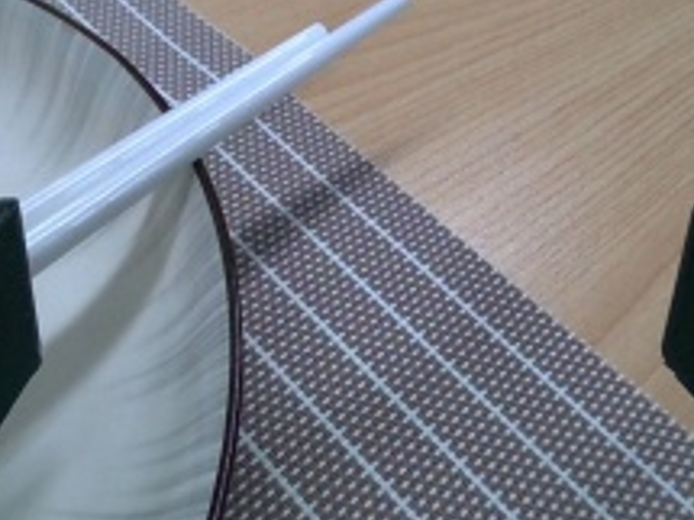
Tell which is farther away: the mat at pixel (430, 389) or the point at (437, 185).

The point at (437, 185).

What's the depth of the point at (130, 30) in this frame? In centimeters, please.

17.7cm.

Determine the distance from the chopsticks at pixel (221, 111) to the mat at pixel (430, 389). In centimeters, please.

6.4cm.

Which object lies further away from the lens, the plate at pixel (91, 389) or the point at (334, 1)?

The point at (334, 1).

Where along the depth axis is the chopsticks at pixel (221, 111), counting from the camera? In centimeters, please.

12.1cm.

